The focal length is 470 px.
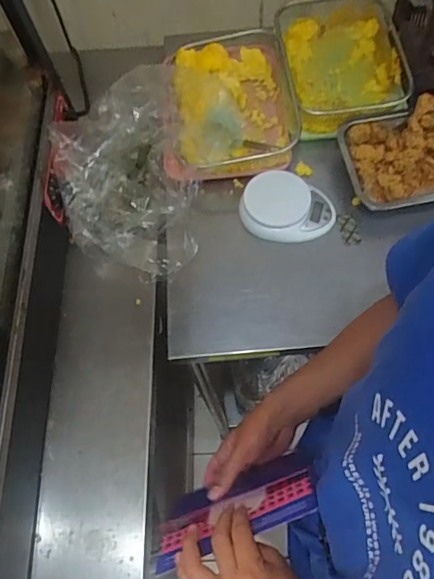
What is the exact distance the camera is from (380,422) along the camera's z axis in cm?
29.2

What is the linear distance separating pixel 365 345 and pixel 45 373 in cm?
50.4

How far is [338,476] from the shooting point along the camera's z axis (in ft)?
1.23

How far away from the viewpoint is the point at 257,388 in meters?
1.17

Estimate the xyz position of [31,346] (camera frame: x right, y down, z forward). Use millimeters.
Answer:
(-294, 92, 763)

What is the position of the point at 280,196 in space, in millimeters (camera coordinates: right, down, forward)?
(103, -148, 766)

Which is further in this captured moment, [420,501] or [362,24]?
[362,24]

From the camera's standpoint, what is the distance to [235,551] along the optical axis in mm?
419

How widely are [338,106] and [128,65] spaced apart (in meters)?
0.58

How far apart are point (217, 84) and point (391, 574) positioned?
73.7cm

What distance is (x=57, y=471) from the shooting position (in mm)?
681

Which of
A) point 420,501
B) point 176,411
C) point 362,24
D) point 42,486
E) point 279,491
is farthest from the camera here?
point 176,411

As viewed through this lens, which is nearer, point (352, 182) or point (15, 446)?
point (15, 446)

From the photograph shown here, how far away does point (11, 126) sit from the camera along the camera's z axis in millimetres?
823

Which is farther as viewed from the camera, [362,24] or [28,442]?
[362,24]

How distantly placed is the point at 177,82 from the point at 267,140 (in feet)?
0.56

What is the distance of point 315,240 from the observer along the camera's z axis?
0.76 meters

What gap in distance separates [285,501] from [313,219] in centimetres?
44.7

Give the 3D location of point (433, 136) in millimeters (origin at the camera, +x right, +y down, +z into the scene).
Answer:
(352, -248, 765)

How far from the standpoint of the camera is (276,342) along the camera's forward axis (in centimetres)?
69.1

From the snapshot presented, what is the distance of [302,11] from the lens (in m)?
0.90

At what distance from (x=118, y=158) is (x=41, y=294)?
255mm

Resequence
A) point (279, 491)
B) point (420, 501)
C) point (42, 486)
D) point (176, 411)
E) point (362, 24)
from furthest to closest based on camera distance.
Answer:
point (176, 411) → point (362, 24) → point (42, 486) → point (279, 491) → point (420, 501)
